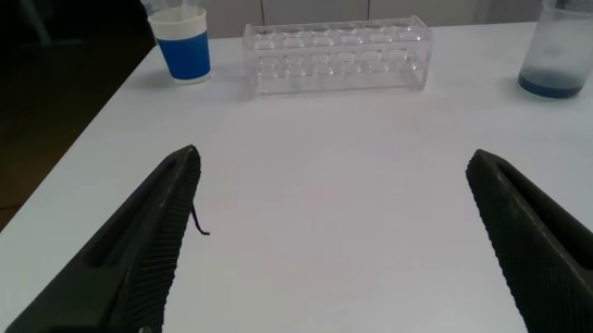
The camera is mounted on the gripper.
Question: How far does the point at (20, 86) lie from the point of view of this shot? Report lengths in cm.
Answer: 233.4 cm

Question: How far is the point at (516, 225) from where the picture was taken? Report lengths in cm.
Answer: 8.9 cm

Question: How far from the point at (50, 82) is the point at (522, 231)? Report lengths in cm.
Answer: 289.0 cm

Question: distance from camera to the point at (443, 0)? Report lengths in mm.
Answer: 1107 mm

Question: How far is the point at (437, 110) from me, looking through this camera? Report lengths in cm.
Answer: 43.0 cm

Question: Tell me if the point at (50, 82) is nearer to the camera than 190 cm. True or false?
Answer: False

